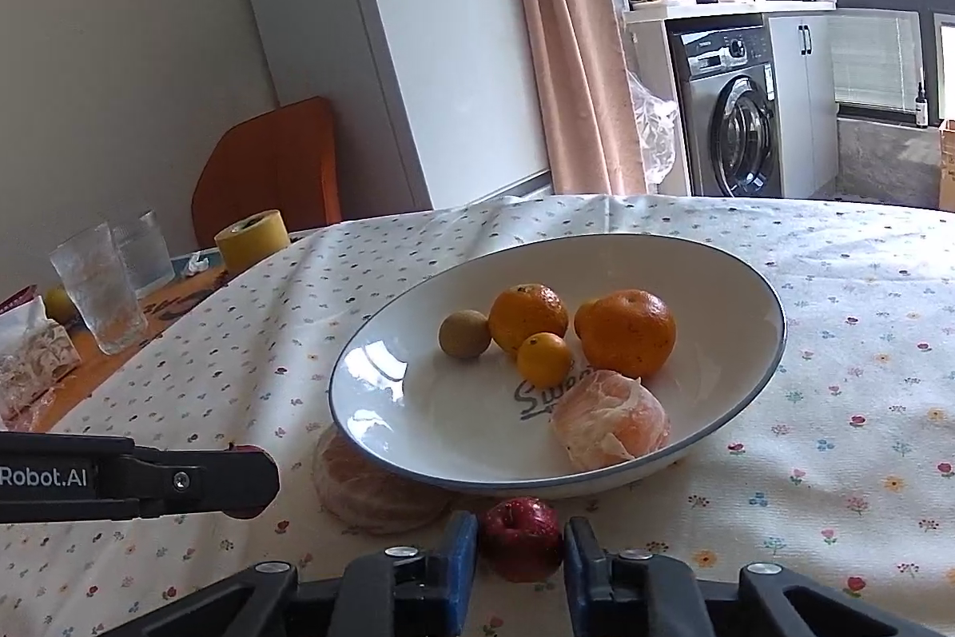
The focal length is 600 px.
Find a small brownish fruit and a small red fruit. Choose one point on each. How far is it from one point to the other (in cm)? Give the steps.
Small brownish fruit: pixel (463, 333), depth ≈ 30.9 cm
Small red fruit: pixel (521, 536), depth ≈ 12.7 cm
Offset across the image ≈ 6.7 cm
Depth offset = 30.9 - 12.7 = 18.2 cm
Distance = sqrt(offset across the image^2 + depth offset^2) = sqrt(6.7^2 + 18.2^2) = 19.4 cm
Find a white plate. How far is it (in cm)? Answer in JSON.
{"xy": [387, 368], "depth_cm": 29.8}
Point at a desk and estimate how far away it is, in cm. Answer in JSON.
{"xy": [906, 376], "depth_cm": 23.8}
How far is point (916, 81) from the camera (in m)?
1.973
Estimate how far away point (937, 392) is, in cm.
22.3
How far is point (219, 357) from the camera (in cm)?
41.2
